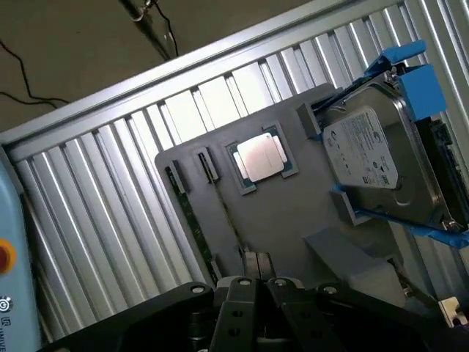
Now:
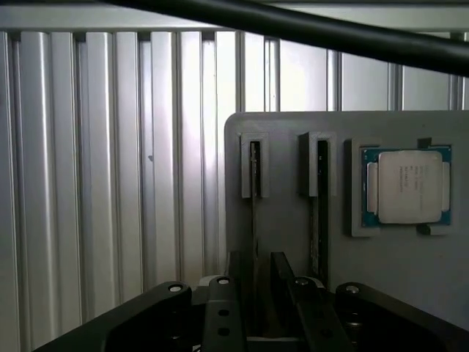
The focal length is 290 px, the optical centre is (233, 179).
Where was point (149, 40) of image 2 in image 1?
[99, 132]
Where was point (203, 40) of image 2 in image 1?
[127, 120]
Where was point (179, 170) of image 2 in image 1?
[142, 196]
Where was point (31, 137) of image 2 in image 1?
[59, 209]
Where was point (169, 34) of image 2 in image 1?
[108, 125]
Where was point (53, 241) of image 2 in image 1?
[92, 260]
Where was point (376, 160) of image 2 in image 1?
[237, 150]
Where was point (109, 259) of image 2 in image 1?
[125, 258]
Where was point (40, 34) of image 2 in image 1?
[43, 154]
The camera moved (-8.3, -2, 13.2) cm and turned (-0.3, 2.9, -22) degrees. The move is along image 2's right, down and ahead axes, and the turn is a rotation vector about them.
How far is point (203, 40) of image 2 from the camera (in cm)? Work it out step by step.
In image 1: (127, 120)
Lens distortion: small
Without the rotation = (127, 120) rotated by (0.3, -2.9, 22) degrees = (141, 78)
Shift in x = 141 - 203 = -62 px
Pixels from centre = 141 - 233 = -92 px
Depth = (focal length * move right - pixels from centre * move ahead) / shift = (290 * (-8.3) - (-92) * 13.2) / (-62) = (-2407 - (-1214.4)) / (-62) = -1192.6 / (-62) = 19.2 cm
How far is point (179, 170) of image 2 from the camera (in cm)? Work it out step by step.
In image 1: (142, 196)
Lens distortion: small
Without the rotation = (142, 196) rotated by (0.3, -2.9, 22) degrees = (126, 156)
Shift in x = 126 - 179 = -53 px
Pixels from centre = 126 - 233 = -107 px
Depth = (focal length * move right - pixels from centre * move ahead) / shift = (290 * (-8.3) - (-107) * 13.2) / (-53) = (-2407 - (-1412.4)) / (-53) = -994.6 / (-53) = 18.8 cm
